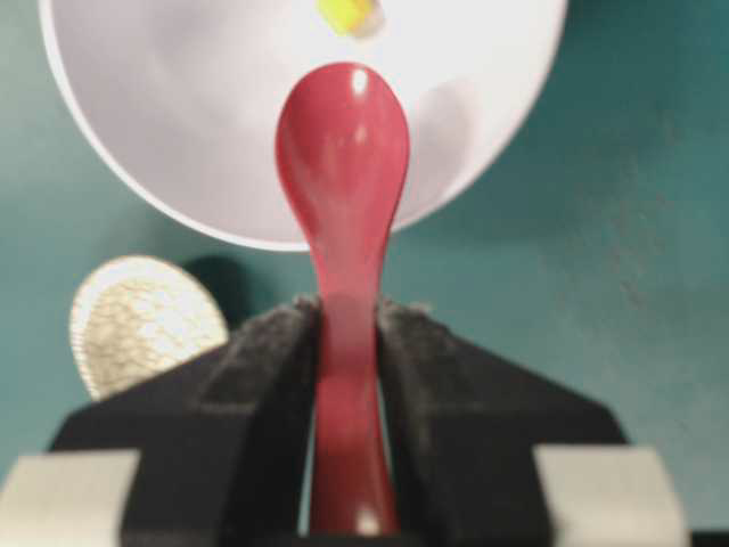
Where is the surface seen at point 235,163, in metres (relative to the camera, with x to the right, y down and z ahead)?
(-0.041, -0.039, 0.241)

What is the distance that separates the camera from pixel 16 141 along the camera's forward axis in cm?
29.4

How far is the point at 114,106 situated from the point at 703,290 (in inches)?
8.20

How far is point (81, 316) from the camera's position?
275 mm

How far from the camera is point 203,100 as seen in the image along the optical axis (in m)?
0.247

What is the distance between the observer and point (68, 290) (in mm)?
306

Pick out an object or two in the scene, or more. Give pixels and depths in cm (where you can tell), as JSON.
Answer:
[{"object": "spoon", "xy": [342, 155]}, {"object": "bowl", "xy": [171, 113], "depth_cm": 23.8}, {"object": "block", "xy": [349, 15]}]

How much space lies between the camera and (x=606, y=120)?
10.06 inches

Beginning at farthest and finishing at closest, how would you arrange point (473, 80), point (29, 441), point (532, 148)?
point (29, 441) → point (532, 148) → point (473, 80)

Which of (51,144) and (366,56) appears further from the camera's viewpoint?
(51,144)

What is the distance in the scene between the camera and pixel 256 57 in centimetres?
25.2

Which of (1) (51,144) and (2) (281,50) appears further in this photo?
(1) (51,144)

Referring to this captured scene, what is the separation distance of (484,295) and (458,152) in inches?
3.07

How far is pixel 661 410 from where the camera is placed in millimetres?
276

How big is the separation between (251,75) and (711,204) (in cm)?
16.5

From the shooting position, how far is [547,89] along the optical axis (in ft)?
0.842

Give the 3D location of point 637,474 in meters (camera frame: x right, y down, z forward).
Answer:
(0.027, 0.019, 0.073)

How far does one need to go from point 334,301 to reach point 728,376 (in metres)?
0.179
